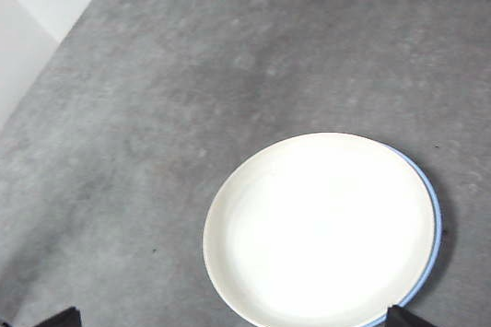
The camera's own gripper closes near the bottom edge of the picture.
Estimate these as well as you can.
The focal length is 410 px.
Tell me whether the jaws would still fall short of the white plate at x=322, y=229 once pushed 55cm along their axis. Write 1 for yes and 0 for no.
0

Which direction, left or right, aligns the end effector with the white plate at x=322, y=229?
Right, no doubt.

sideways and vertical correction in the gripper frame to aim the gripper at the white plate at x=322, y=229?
It's 8.5cm to the right and 8.0cm down in the gripper's frame.

